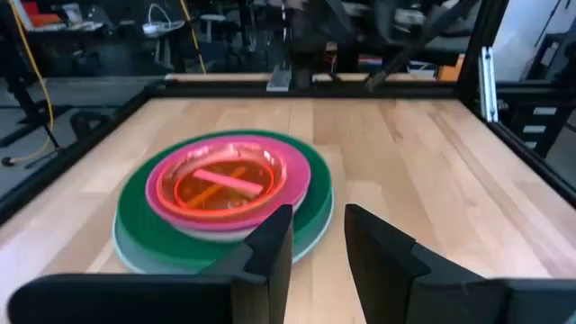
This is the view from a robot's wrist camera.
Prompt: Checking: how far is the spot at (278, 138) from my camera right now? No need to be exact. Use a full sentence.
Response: Relative to the camera, the spot at (278, 138) sits at a depth of 42cm.

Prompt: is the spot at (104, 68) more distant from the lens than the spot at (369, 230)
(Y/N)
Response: Y.

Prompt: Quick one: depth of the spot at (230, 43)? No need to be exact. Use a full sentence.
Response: Relative to the camera, the spot at (230, 43) sits at a depth of 304cm.

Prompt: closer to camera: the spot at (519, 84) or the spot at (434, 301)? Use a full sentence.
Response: Depth-wise, of the spot at (519, 84) and the spot at (434, 301), the nearer is the spot at (434, 301).

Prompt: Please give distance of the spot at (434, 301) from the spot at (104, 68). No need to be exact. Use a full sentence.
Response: The actual distance between the spot at (434, 301) and the spot at (104, 68) is close to 385cm.

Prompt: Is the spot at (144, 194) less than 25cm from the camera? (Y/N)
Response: N.

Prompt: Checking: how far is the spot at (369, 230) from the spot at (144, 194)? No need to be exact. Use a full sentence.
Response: Taking depth into account, the spot at (369, 230) and the spot at (144, 194) are 32cm apart.

